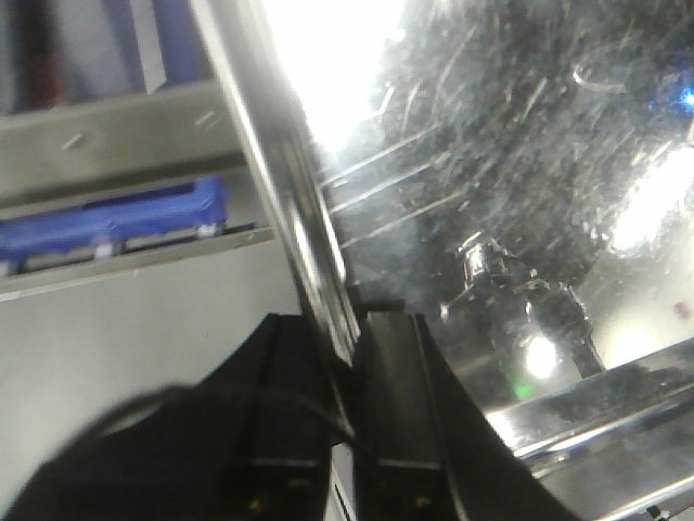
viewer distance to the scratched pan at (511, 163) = 5.7 in
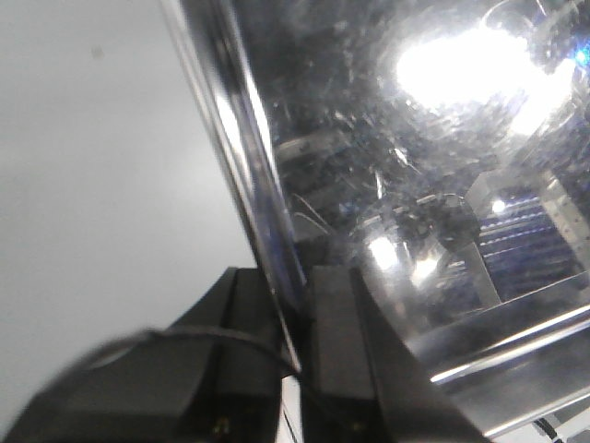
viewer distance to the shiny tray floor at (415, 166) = 5.9 in
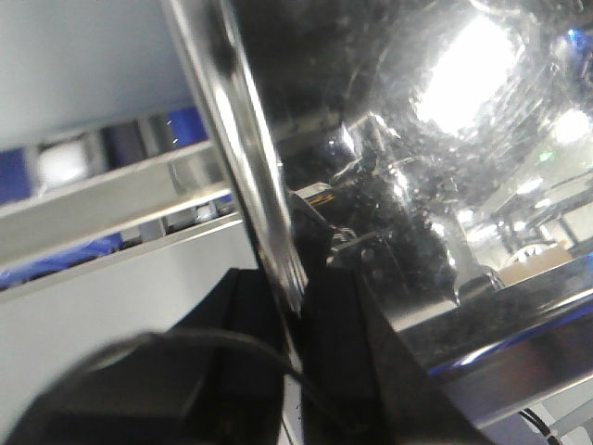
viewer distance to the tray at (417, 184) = 6.4 in
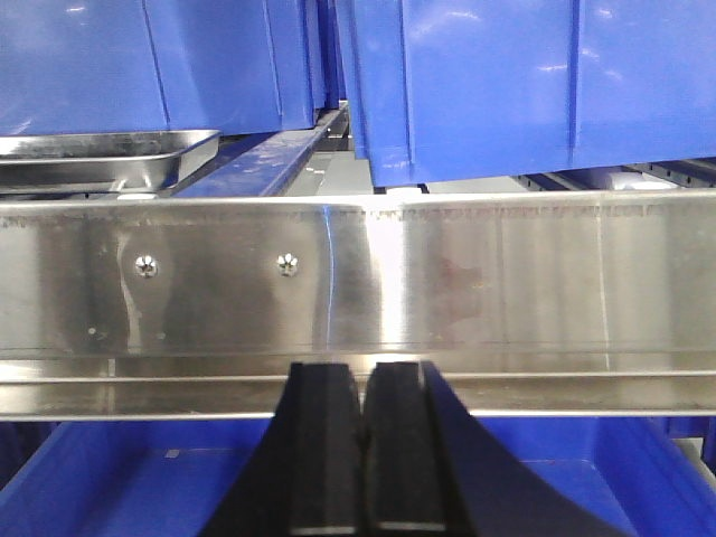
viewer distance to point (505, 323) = 9.1 in
